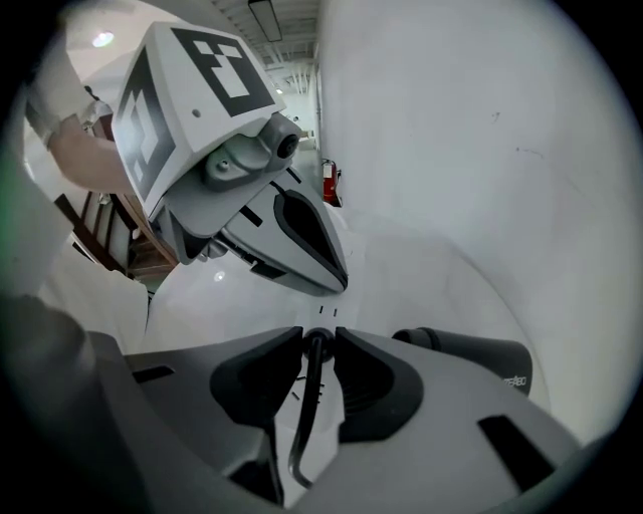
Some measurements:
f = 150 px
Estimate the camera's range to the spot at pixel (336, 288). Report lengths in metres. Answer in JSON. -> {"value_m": 0.128}
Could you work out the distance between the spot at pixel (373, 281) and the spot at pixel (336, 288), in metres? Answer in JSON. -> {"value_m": 0.077}
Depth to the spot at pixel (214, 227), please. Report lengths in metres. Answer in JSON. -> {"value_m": 0.074}
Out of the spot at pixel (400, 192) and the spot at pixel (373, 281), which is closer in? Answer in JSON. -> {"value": "spot at pixel (373, 281)"}
